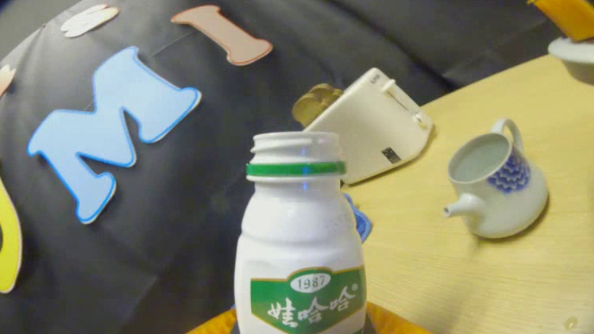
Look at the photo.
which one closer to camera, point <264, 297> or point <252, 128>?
point <264, 297>
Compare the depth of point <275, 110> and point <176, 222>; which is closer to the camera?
point <176, 222>
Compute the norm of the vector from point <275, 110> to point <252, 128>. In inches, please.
approx. 2.8 in
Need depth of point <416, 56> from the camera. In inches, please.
approx. 22.0 in
